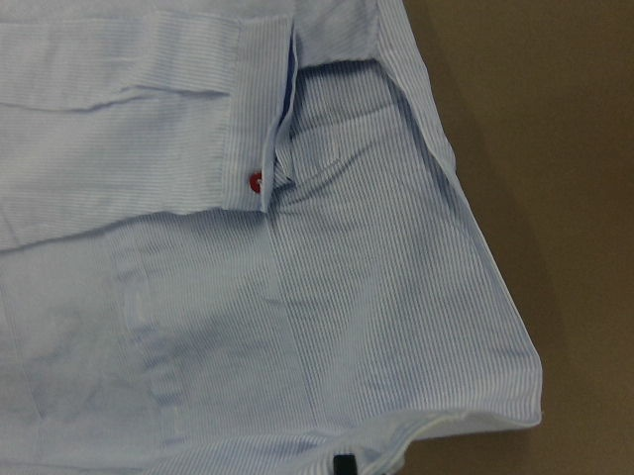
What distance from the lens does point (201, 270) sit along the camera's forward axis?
327 millimetres

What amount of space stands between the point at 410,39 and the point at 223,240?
0.175 meters

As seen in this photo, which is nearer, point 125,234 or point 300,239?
point 300,239

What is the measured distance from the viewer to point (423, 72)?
25.5cm

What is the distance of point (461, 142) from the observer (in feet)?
0.858

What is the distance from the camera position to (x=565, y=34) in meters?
0.238

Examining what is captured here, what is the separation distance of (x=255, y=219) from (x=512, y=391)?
0.189 m

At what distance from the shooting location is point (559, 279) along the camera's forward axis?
0.253 metres

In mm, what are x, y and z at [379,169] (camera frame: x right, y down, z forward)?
(37, -40, 276)

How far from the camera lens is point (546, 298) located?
10.10 inches

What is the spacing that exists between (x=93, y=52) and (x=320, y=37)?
17.7 centimetres

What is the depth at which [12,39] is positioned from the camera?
35.6 centimetres

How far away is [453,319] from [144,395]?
0.237 metres

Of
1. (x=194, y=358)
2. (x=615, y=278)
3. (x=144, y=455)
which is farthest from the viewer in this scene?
(x=144, y=455)

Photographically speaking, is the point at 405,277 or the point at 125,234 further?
the point at 125,234

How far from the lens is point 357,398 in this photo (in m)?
0.296

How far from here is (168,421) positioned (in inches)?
13.43

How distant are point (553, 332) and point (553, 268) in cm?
3.7

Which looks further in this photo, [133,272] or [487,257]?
[133,272]

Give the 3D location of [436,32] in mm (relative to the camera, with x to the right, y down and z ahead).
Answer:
(67, -115, 259)

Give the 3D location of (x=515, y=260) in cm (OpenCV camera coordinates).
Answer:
(11.2, 1.4, 26.0)

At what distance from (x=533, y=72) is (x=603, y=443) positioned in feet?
0.687

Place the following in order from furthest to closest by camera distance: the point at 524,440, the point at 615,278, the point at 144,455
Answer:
the point at 144,455 → the point at 524,440 → the point at 615,278
